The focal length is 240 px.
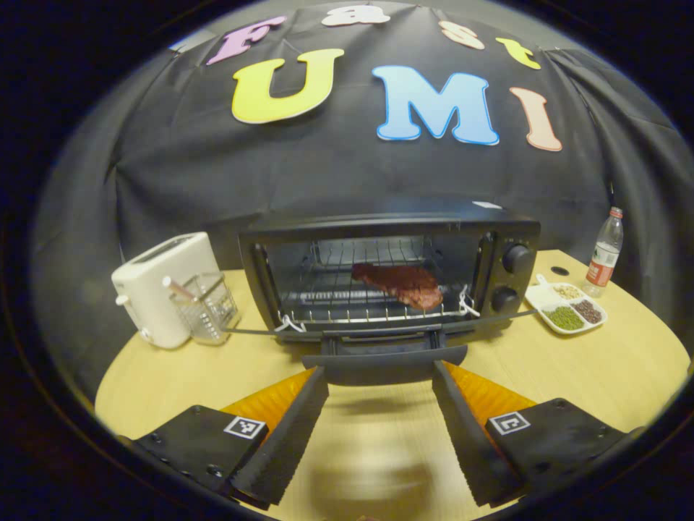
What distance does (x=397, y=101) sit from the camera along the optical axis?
47.0 cm

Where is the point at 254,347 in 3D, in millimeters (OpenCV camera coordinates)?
(-157, 160, 334)

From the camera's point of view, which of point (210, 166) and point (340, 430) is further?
point (210, 166)

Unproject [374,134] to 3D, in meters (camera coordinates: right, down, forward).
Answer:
(0.061, -0.370, 0.511)

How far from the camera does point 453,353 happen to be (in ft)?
0.456

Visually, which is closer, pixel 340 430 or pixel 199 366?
pixel 340 430

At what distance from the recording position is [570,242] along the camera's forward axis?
549 millimetres

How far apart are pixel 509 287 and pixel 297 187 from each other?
536 millimetres

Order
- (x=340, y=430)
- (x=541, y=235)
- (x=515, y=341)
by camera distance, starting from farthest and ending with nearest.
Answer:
(x=541, y=235), (x=515, y=341), (x=340, y=430)

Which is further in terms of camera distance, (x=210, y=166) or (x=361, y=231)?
(x=210, y=166)

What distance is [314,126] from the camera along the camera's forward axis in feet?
1.645

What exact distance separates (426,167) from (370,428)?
24.91 inches

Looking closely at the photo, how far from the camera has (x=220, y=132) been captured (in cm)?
48.6

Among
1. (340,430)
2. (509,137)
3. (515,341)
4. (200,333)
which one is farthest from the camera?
(509,137)

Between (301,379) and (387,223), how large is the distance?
0.568ft

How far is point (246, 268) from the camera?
26.1 centimetres

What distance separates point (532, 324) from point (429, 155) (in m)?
0.516

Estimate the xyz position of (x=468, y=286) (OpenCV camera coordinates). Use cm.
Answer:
(16.3, 3.9, 27.7)

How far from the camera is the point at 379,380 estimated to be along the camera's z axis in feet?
0.470

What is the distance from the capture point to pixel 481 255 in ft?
0.775

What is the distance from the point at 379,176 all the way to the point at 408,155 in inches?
3.91

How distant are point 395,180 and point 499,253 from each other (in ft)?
1.347

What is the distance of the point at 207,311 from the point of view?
32.7cm
